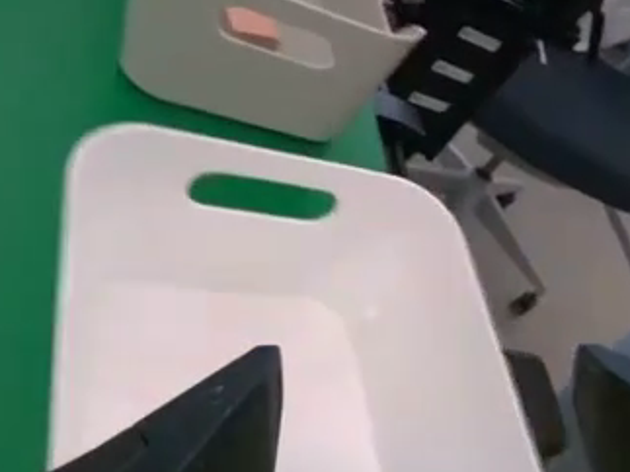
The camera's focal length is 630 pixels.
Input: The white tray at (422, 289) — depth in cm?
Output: approximately 24.5 centimetres
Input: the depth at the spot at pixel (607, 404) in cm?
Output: approximately 8.9 centimetres
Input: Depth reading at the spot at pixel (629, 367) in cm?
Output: approximately 9.0 centimetres
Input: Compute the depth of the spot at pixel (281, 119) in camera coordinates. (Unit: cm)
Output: approximately 33.8 centimetres
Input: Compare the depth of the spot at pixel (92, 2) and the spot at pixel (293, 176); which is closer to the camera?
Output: the spot at pixel (293, 176)
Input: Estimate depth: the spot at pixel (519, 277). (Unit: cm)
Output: approximately 151.0 centimetres
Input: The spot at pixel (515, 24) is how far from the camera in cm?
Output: approximately 59.3 centimetres
